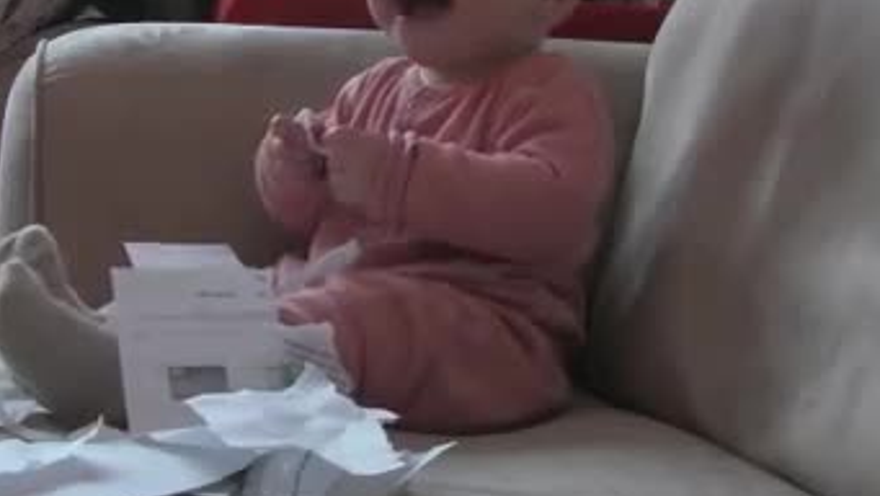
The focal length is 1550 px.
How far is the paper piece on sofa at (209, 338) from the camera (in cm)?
81.8
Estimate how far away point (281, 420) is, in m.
0.721
